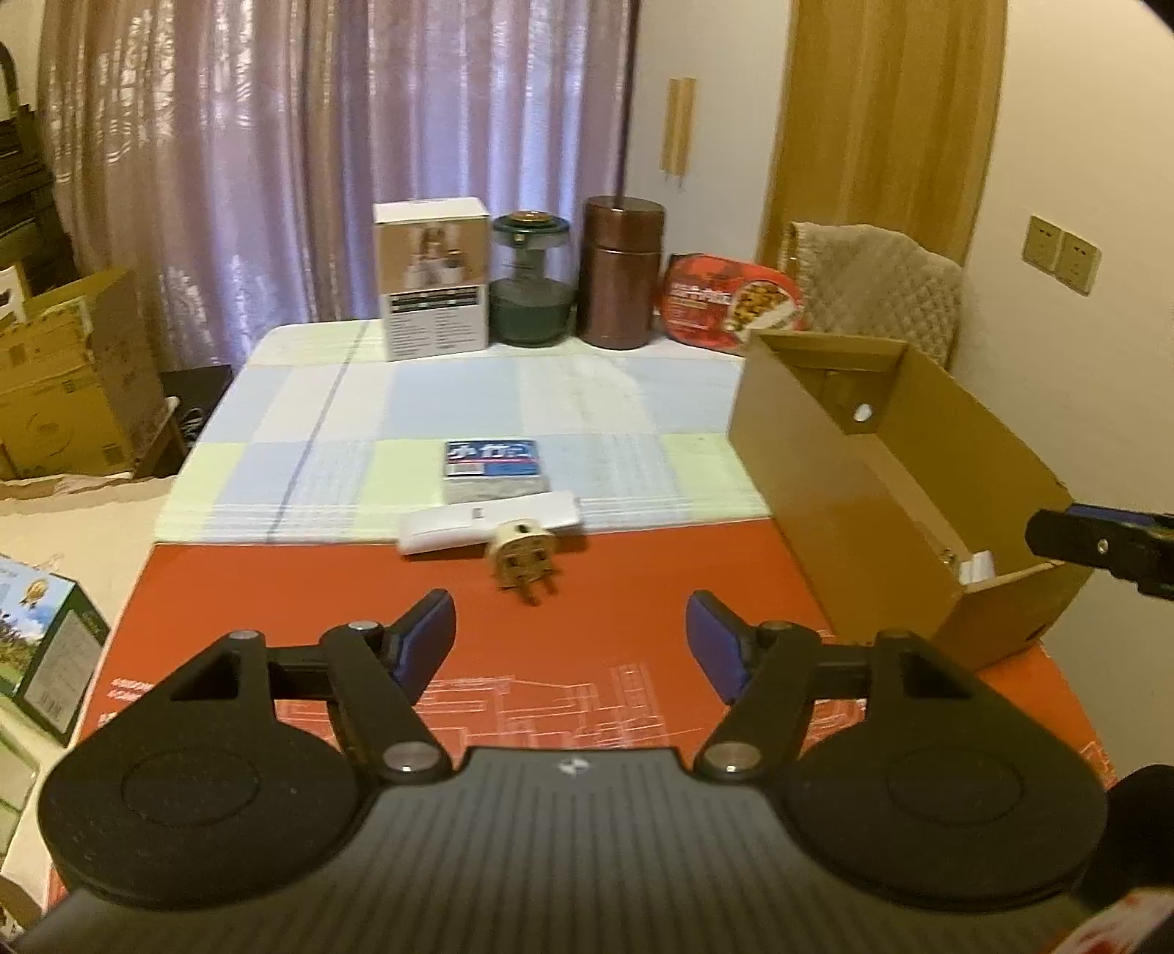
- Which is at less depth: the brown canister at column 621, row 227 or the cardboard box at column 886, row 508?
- The cardboard box.
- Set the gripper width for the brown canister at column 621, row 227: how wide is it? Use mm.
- 101 millimetres.
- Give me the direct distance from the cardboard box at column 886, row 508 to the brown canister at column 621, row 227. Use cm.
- 47.4 centimetres.
